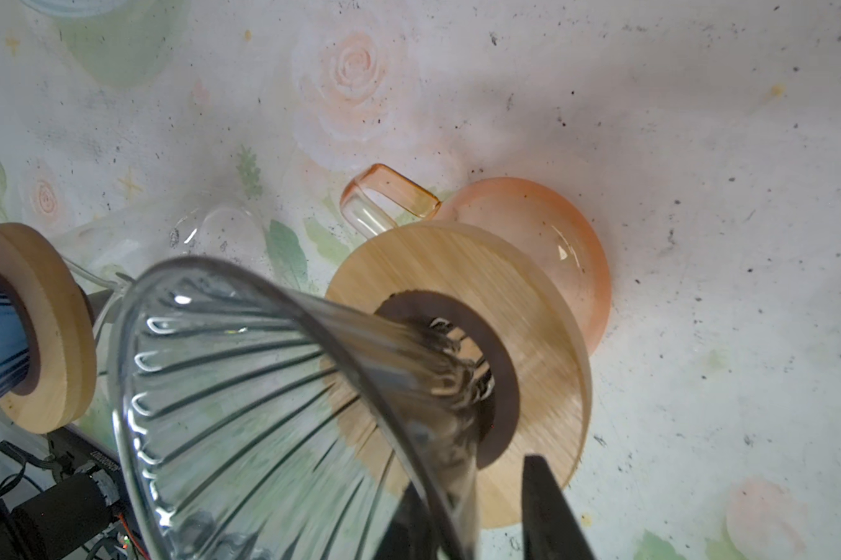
How far should the hand move laterally to line up with the orange mug at pixel [514, 208], in inches? Count right as positive. 0.8
The orange mug at pixel [514, 208]: how far in front of the fingers, along the direction the hand points, in inches? 5.4
